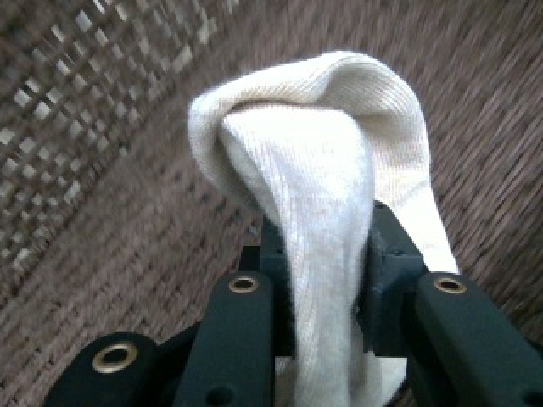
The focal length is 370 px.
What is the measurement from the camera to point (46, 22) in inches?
6.81

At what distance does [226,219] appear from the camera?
20.6 cm

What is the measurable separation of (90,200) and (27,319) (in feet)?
0.260

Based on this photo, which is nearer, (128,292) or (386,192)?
(386,192)

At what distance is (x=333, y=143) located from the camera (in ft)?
0.270

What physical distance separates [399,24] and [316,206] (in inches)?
6.67

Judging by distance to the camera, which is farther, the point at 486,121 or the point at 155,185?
the point at 155,185

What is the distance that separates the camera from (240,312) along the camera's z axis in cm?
6.6

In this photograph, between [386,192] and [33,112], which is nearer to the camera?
[386,192]

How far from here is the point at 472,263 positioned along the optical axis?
164 millimetres

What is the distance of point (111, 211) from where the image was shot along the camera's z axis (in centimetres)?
22.7

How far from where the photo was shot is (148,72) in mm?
222

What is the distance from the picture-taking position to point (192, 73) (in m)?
0.231

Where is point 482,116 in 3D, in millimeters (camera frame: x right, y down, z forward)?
(107, -44, 180)

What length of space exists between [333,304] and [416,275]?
1.9 cm

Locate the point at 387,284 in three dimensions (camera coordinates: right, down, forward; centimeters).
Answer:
(2.5, 1.8, 7.9)

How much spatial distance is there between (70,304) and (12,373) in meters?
0.052
